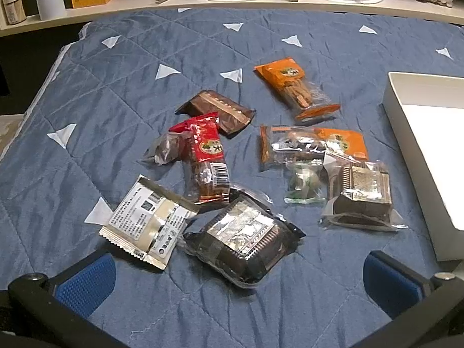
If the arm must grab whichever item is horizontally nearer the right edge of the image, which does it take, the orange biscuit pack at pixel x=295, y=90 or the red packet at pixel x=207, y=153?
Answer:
The orange biscuit pack
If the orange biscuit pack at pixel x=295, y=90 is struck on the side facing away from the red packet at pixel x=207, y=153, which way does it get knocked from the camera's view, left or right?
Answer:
Left
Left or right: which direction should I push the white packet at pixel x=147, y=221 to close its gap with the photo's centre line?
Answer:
Right
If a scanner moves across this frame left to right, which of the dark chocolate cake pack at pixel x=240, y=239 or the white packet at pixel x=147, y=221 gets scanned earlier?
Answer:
The white packet
